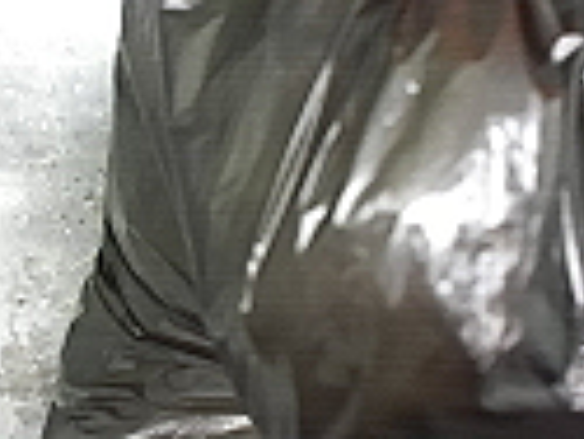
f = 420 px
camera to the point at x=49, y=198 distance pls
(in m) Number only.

0.23

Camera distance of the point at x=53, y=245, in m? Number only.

0.23

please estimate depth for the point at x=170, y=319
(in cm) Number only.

17

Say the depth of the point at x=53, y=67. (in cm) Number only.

23

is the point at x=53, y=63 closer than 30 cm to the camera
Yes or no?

Yes.

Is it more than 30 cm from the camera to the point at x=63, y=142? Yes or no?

No.

